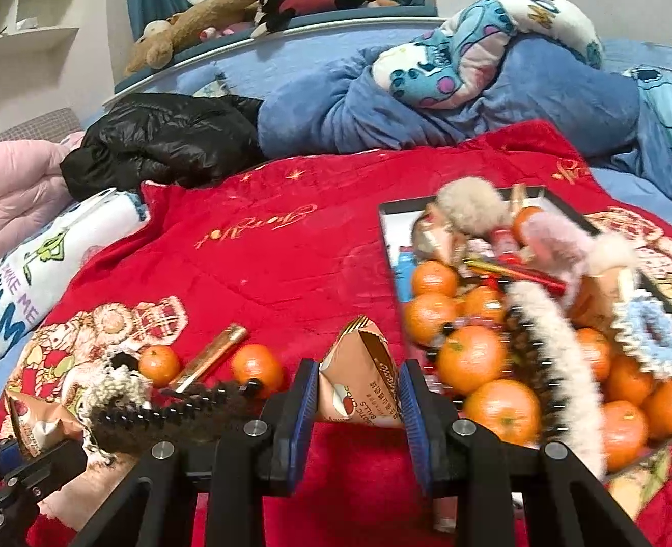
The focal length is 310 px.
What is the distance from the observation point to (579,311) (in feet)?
0.509

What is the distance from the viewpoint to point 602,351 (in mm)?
129

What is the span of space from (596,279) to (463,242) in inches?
5.37

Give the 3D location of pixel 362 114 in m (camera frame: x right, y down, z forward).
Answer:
(0.053, -0.348, 0.623)

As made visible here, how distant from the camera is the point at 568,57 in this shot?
0.384m

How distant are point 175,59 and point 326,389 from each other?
1444 millimetres

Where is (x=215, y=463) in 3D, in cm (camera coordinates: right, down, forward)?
(-3.1, 4.6, 6.4)

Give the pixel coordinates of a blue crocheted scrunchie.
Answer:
(655, 340)

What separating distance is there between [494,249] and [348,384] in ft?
0.638

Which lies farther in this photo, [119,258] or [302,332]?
[119,258]

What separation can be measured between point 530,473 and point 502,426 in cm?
7.3

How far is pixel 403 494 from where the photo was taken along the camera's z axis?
5.18 inches

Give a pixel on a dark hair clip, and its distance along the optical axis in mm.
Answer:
[177,411], 165 mm

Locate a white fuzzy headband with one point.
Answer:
(554, 330)

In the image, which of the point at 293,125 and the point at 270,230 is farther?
the point at 293,125

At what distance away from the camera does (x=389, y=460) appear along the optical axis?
150 millimetres

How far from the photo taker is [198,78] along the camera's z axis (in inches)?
39.69

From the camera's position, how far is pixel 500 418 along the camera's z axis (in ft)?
0.406

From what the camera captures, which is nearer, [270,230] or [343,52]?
[270,230]

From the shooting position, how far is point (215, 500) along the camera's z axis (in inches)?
2.05
